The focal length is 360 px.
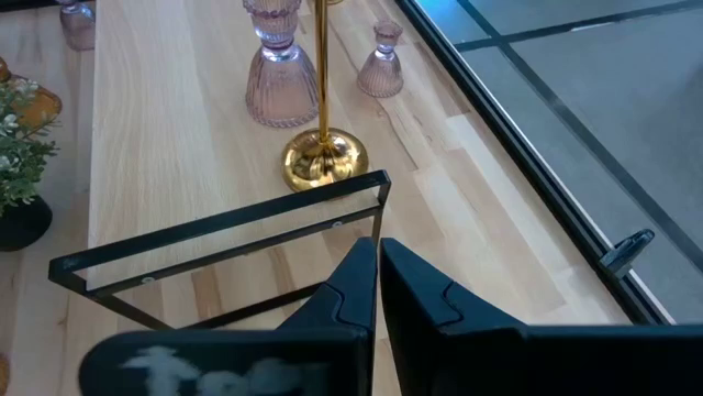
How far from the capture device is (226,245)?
0.237 meters

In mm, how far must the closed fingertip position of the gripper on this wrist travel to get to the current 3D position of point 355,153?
161

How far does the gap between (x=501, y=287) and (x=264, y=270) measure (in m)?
0.256

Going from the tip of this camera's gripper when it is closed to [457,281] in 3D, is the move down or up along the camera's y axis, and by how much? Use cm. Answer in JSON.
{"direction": "down", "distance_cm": 7.2}

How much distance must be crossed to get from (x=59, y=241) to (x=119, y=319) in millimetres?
124

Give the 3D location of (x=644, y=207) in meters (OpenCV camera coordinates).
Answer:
(1.272, 0.043, 1.520)

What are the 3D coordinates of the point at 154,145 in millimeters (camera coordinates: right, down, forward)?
(-154, -41, 280)

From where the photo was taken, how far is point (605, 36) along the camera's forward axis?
7.053 ft

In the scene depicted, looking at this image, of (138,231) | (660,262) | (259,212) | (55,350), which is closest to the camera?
(259,212)

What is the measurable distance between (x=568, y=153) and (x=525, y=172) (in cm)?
144.3

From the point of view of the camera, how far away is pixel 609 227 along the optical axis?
4.780 ft

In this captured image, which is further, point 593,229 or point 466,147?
point 466,147

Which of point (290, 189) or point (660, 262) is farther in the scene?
point (660, 262)

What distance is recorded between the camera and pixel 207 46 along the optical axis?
0.345 metres

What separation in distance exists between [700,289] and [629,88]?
1.122 meters

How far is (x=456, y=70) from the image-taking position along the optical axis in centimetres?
54.9

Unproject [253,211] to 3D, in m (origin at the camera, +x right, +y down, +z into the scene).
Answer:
(-0.058, 0.009, 0.215)

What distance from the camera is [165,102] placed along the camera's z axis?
0.998 feet

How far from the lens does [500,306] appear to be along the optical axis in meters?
0.371

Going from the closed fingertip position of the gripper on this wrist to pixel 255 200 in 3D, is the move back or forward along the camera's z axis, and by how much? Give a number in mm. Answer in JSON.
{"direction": "forward", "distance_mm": 147}

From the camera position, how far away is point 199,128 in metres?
0.291

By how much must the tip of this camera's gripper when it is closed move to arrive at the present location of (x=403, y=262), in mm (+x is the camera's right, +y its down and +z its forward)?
(3, -3, -23)

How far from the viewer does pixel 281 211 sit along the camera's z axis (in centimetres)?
21.6

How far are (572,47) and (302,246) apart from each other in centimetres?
235.9

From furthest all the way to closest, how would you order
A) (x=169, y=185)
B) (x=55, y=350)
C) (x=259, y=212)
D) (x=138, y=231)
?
(x=55, y=350)
(x=169, y=185)
(x=138, y=231)
(x=259, y=212)

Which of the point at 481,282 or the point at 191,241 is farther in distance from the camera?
the point at 481,282

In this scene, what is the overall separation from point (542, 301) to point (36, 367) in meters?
0.497
